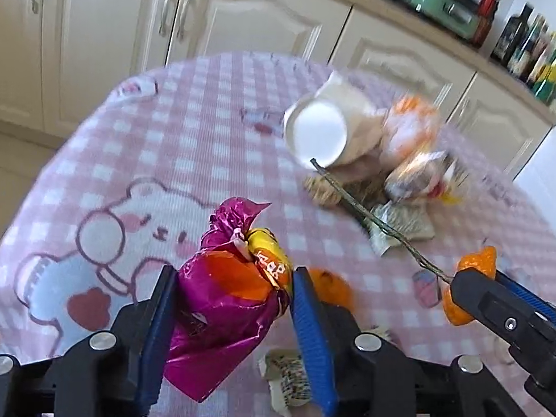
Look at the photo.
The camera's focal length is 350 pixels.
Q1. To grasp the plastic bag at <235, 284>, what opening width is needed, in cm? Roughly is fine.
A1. About 4 cm.

